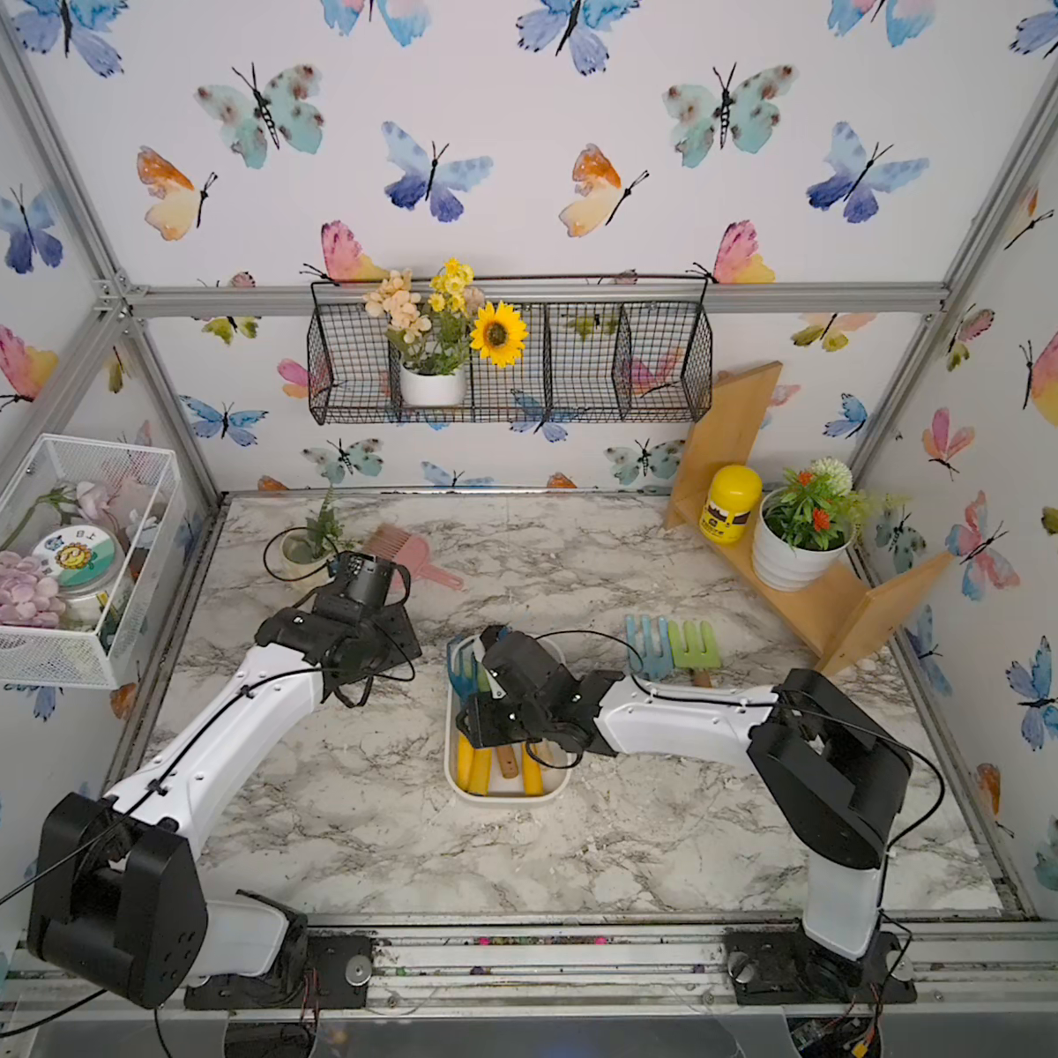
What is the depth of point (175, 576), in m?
1.174
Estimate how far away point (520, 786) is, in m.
0.882
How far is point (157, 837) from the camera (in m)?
0.415
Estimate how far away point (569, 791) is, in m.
0.888
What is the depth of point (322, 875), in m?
0.823
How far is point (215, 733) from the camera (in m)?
0.487
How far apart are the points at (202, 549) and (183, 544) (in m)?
0.033
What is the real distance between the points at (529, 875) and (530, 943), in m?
0.073
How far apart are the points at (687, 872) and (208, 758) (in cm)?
62.1
